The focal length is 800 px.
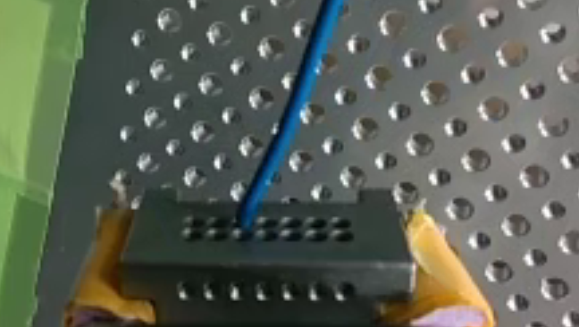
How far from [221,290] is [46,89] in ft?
0.752

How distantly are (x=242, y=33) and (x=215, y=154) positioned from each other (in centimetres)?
5.0

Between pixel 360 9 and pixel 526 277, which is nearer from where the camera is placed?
pixel 360 9

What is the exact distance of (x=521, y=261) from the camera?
0.985ft

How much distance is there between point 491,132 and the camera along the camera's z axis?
0.929ft

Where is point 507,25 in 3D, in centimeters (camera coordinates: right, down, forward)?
(7.2, -4.6, 26.7)

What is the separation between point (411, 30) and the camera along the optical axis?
0.275m

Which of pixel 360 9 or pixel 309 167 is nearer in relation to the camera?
pixel 360 9

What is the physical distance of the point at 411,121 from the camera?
288mm

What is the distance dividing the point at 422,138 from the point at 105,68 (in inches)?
4.84

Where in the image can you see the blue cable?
[328, 22]

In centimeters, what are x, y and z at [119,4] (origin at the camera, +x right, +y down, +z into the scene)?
(-6.3, -5.9, 29.6)

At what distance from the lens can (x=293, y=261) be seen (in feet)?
0.363

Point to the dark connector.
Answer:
[269, 245]

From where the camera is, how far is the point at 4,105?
0.326 metres

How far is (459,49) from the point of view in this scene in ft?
0.899

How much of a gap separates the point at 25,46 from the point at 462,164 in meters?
0.173

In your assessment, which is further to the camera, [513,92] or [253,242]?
[513,92]

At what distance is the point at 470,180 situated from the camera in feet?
0.959
